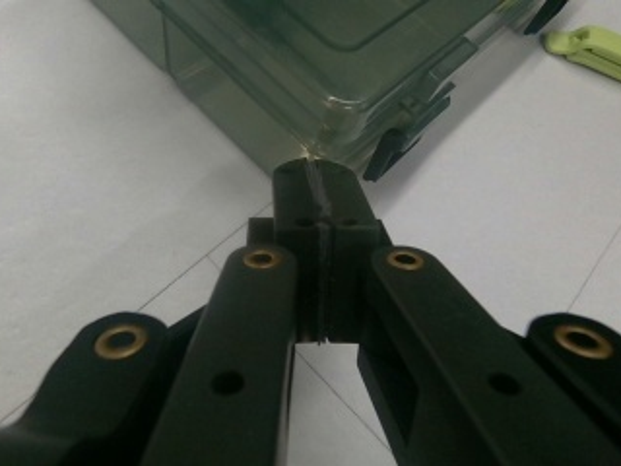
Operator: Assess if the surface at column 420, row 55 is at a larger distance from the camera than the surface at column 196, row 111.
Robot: no
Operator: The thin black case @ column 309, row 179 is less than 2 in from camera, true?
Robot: no thin black case in this image
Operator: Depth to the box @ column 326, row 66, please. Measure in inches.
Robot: 3.9
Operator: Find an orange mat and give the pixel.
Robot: can't see any orange mat
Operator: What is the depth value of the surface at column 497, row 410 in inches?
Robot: 2.0
